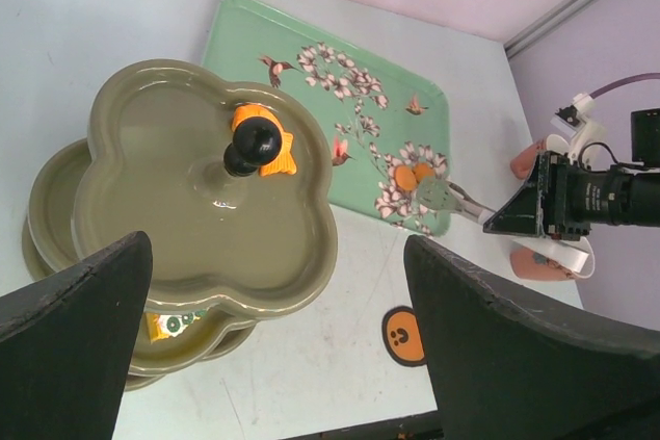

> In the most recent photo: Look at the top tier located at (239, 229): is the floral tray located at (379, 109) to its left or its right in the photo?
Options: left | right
right
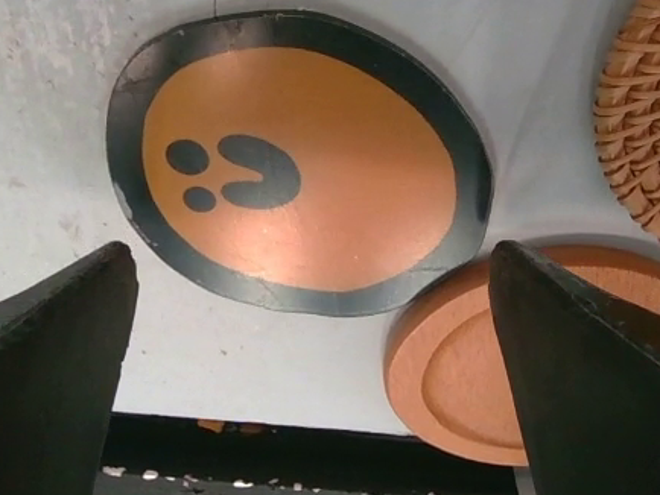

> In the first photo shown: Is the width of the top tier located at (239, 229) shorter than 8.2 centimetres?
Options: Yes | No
No
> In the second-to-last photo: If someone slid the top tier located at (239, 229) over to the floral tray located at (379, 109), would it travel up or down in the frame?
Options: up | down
up
